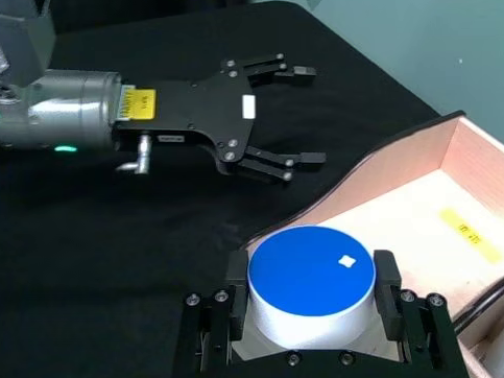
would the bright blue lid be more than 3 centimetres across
Yes.
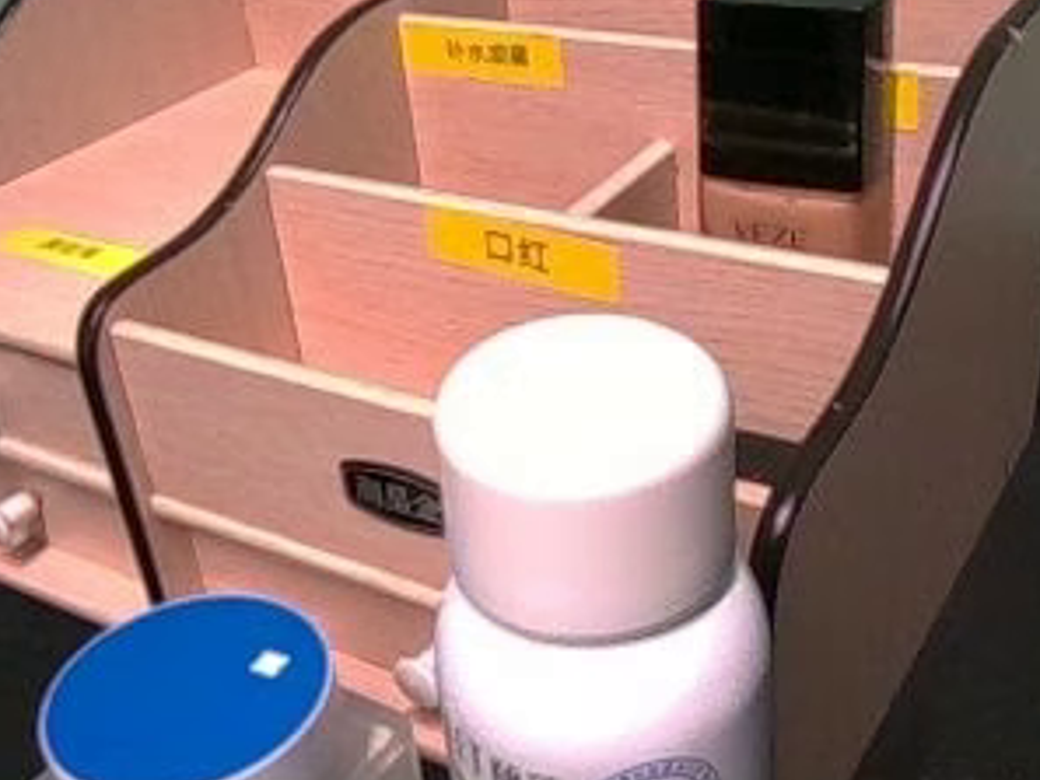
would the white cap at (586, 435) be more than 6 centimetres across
No.
